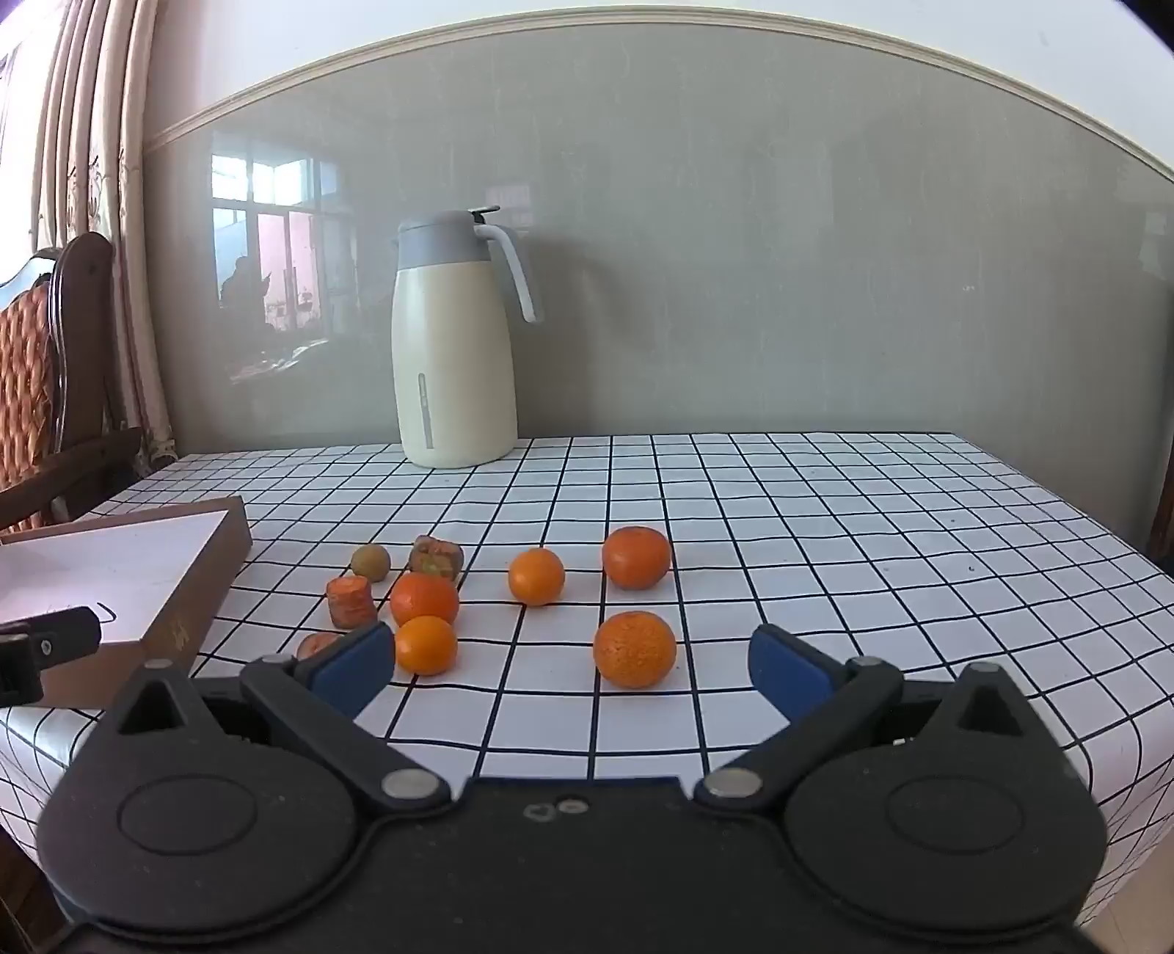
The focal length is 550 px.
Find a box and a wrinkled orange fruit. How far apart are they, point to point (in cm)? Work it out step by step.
Box: at (156, 574), depth ≈ 36.0 cm
Wrinkled orange fruit: at (633, 647), depth ≈ 24.5 cm
Offset in the image plane ≈ 38.2 cm
Depth offset = 36.0 − 24.5 = 11.5 cm
Distance = √(offset in the image plane² + depth offset²) = √(38.2² + 11.5²) = 39.9 cm
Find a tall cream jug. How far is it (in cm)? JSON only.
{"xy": [450, 336], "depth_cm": 53.1}
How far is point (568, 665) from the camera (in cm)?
27.7
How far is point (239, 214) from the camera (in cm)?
61.3
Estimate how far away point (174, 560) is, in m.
0.384
